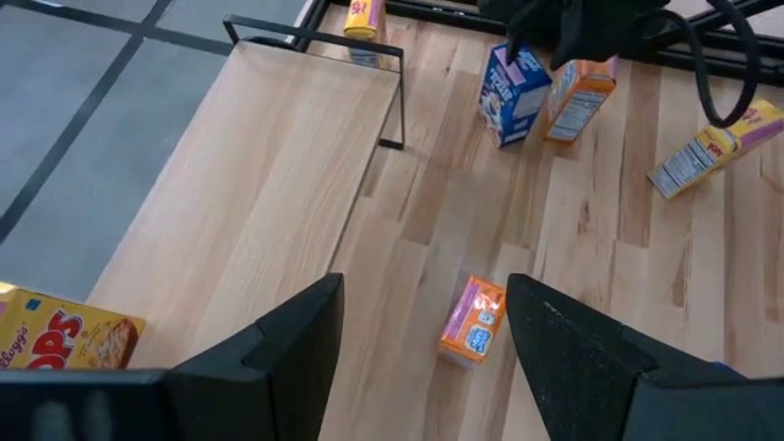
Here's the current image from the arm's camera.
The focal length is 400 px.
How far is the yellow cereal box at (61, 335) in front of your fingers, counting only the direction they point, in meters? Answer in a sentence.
In the gripper's forward direction, the gap from the tips to the yellow cereal box at (61, 335) measures 0.121 m.
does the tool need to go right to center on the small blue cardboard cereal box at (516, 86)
yes
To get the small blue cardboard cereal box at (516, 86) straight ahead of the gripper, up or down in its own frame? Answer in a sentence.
In the tool frame, pointing straight at the small blue cardboard cereal box at (516, 86) requires the gripper to move up.
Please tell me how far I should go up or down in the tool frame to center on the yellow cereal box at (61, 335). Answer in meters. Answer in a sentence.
The TCP, moving up or down in the gripper's own frame to center on the yellow cereal box at (61, 335), needs to go 0.102 m down.
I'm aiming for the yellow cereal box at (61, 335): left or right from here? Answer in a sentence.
Relative to the end effector, the yellow cereal box at (61, 335) falls on the left.
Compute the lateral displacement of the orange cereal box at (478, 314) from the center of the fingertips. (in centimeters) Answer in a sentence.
The lateral offset of the orange cereal box at (478, 314) from the gripper fingertips is 6.3 cm to the right.
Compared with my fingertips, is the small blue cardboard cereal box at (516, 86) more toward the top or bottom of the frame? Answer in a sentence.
The small blue cardboard cereal box at (516, 86) is closer to the top edge than the fingertips.
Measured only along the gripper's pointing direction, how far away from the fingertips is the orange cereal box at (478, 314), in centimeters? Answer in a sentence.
Looking down the gripper's axis, the fingertips are behind the orange cereal box at (478, 314) by 20.7 cm.
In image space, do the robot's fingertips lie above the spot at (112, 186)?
No.
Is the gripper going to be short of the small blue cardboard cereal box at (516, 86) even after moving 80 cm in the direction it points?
no
